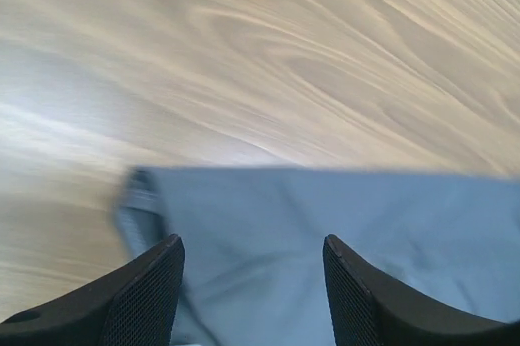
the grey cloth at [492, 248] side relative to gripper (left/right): Right
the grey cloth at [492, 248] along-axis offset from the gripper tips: 0.123m
